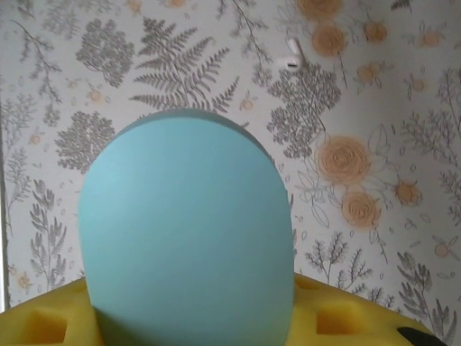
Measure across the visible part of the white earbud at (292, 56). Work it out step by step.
Real size: about 2.5 cm
Endpoints: (286, 69), (299, 44)
Size in pixels = sqrt((299 - 286)^2 + (69 - 44)^2) = 28 px
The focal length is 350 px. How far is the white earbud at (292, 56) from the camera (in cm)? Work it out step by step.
Distance = focal length * real size / size in pixels = 350 * 2.5 / 28 = 31.2 cm
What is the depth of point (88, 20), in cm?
35.3
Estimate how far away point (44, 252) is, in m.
0.32
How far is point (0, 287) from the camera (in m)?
0.32
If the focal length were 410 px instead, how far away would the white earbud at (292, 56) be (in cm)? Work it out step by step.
Distance = focal length * real size / size in pixels = 410 * 2.5 / 28 = 36.6 cm
